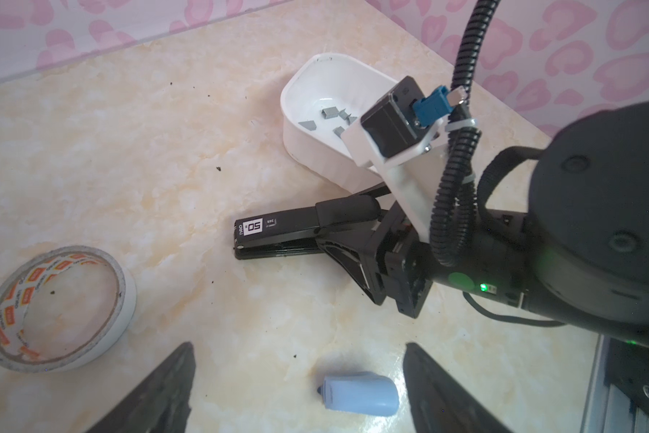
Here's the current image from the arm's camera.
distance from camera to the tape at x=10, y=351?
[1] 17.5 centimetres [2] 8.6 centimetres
1
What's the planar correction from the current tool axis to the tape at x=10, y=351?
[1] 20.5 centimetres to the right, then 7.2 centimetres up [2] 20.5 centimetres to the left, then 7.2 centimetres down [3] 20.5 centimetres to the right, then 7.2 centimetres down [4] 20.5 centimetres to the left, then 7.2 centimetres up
2
